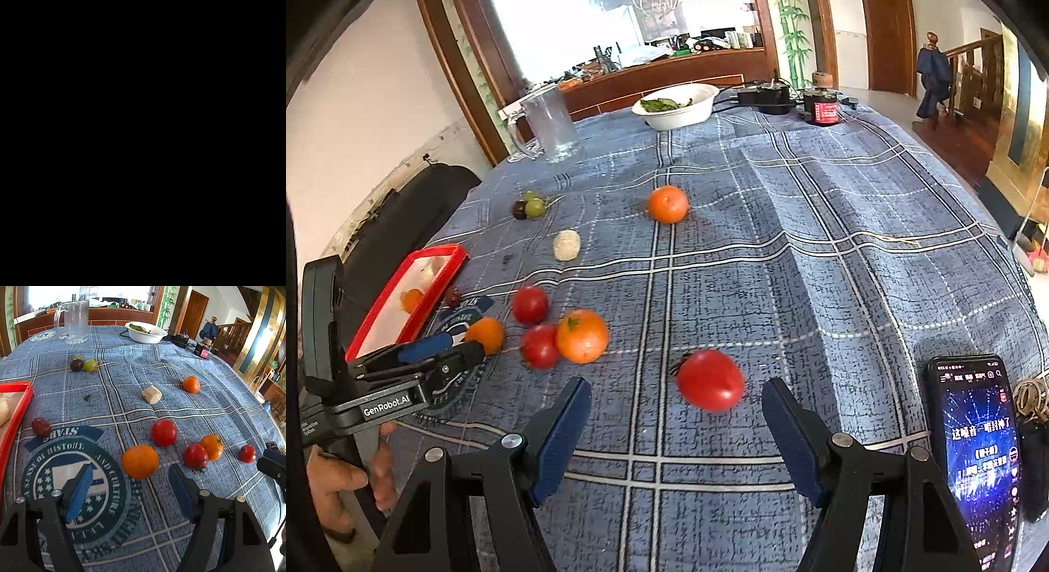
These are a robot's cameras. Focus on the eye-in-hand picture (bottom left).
[request] The dark red date near (40, 427) is it farther from camera than the orange near (212, 447)?
[reply] no
[request] The spot at pixel (177, 532) is it farther from camera than the pale chunk near (151, 394)?
[reply] no
[request] The red-rimmed tray near (27, 389) is it farther from camera than the spot at pixel (20, 373)?
[reply] no
[request] The spot at pixel (70, 467) is it farther from camera than the spot at pixel (184, 414)?
[reply] no
[request] The spot at pixel (109, 515) is it farther from camera than the spot at pixel (39, 438)?
[reply] no
[request] What distance separates the spot at pixel (25, 406) from the camera?
[reply] The camera is separated from the spot at pixel (25, 406) by 14 centimeters.
[request] Estimate how far the orange near (212, 447) lies from the red-rimmed tray near (27, 389) in the physical scene.
[reply] Straight-line distance, the red-rimmed tray near (27, 389) to the orange near (212, 447): 27 centimeters.
